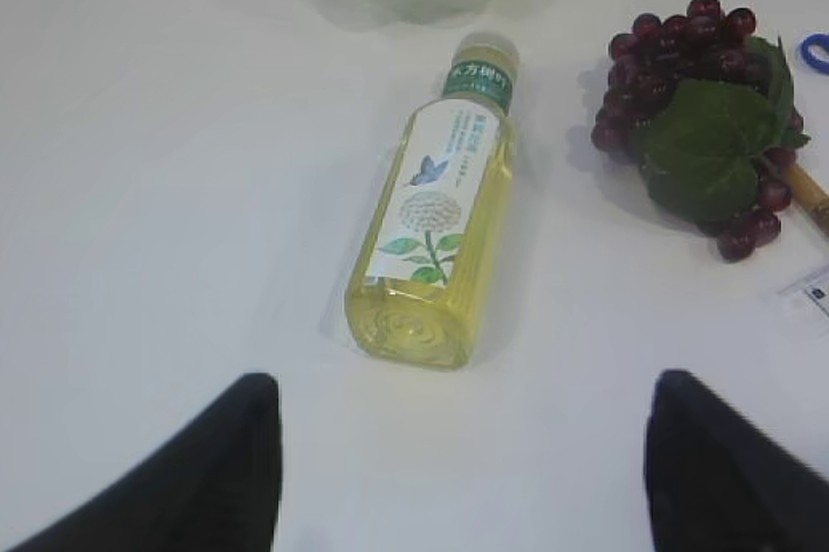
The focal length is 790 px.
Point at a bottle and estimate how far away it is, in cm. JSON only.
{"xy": [424, 268], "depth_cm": 35.1}
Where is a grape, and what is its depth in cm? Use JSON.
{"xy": [773, 192], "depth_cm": 41.8}
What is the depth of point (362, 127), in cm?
48.7
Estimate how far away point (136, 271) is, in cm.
42.0
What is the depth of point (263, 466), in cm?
10.9
